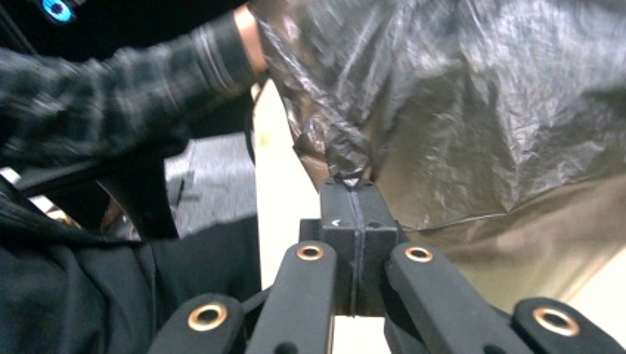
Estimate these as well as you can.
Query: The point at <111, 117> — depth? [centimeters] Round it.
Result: 38 centimeters.
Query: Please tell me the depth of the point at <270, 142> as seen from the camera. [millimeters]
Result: 445 millimeters.
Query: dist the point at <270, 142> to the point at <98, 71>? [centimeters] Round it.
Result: 22 centimeters.
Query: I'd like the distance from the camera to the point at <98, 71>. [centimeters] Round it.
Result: 37 centimeters.
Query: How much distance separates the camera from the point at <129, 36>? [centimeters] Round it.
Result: 105 centimeters.
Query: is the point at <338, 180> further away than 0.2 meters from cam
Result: No.
